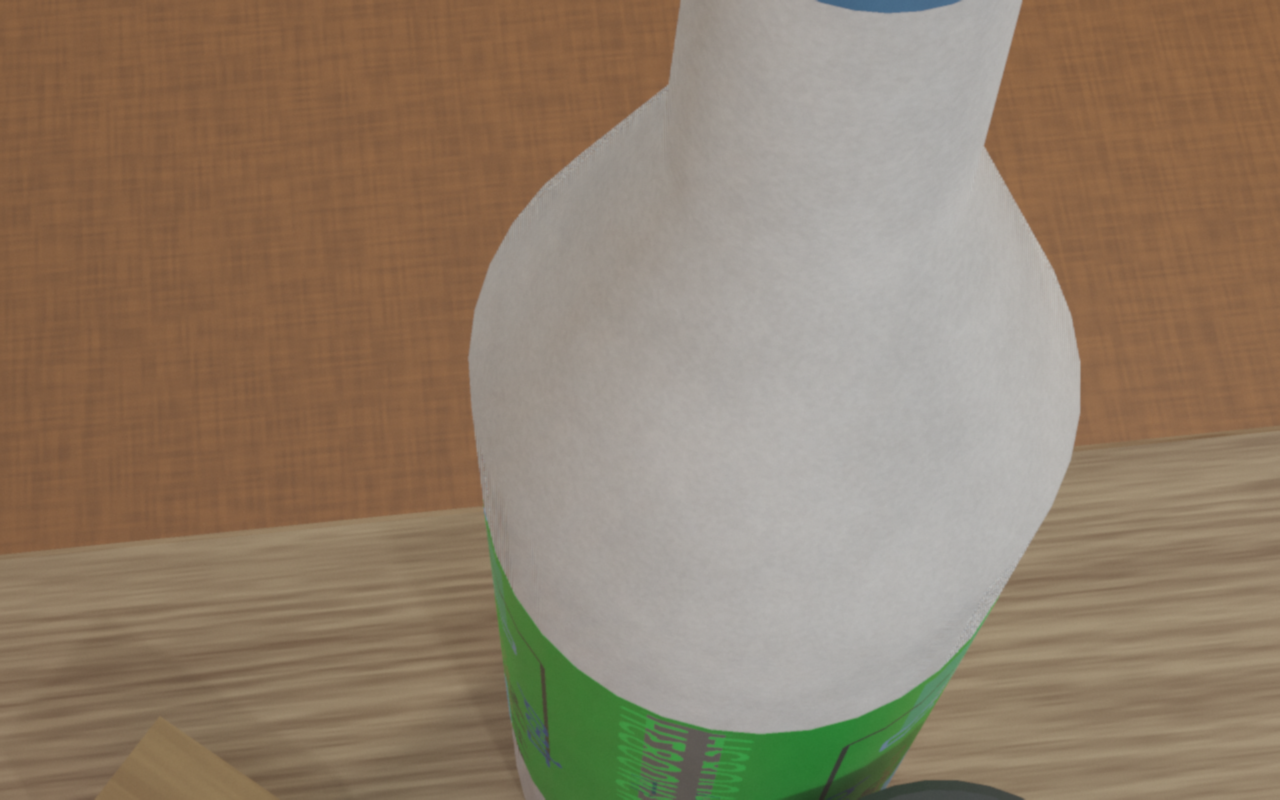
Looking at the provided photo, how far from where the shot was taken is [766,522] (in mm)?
227

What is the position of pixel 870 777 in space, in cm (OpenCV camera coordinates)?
(3.7, 6.0, 32.9)

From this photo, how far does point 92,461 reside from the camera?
1.39 meters

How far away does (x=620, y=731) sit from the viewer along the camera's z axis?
29.3 centimetres

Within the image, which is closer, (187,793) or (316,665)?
(187,793)

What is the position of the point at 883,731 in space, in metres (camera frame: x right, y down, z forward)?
(0.035, 0.047, 0.294)

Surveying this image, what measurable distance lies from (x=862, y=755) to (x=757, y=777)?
0.66 inches

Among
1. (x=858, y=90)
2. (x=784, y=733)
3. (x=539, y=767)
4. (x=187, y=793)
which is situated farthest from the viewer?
(x=187, y=793)

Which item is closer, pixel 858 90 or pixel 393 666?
pixel 858 90

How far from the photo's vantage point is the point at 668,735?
0.28 meters

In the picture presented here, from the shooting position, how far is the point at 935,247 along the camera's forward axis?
206mm

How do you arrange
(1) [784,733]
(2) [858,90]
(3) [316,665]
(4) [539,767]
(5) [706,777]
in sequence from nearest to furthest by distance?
1. (2) [858,90]
2. (1) [784,733]
3. (5) [706,777]
4. (4) [539,767]
5. (3) [316,665]

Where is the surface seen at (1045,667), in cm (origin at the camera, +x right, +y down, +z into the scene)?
(8.5, 5.6, 43.6)

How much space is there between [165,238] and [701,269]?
130.0cm

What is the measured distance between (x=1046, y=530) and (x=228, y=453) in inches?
39.95

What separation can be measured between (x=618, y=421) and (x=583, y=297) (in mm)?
14

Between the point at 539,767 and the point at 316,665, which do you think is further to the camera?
the point at 316,665

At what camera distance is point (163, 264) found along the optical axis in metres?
1.45

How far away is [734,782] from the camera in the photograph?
0.30 metres

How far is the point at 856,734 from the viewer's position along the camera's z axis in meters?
0.29

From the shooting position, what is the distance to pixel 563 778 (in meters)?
0.35

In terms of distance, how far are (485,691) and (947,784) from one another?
14.4cm

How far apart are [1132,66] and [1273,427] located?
1126mm
